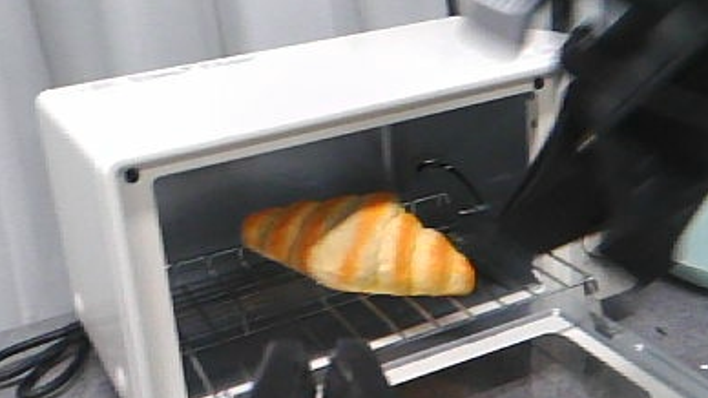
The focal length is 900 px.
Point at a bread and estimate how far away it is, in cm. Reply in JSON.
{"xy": [356, 241], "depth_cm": 54.3}
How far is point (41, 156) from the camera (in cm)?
70.6
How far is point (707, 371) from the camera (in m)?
0.583
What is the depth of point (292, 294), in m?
0.653
